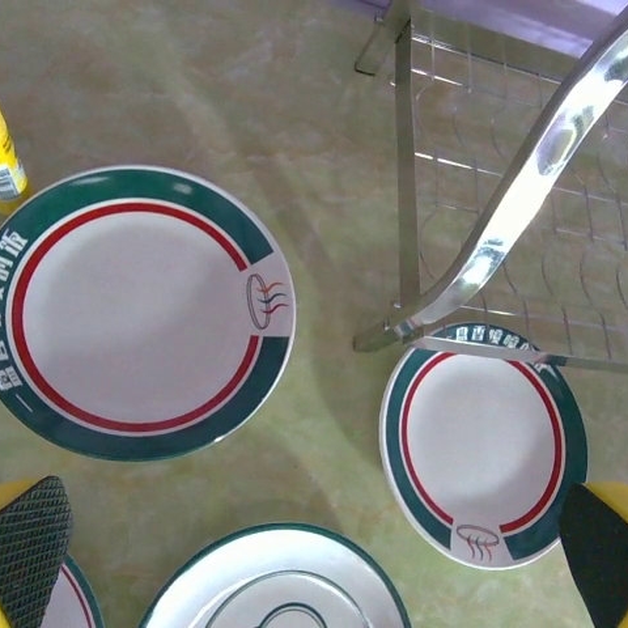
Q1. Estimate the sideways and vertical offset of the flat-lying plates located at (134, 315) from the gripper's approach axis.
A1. left by 12.4 cm, down by 9.8 cm

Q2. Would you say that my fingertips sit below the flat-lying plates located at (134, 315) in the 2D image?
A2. yes

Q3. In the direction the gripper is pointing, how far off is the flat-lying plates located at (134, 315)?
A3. 23.1 cm

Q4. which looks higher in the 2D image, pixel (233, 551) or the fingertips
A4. the fingertips

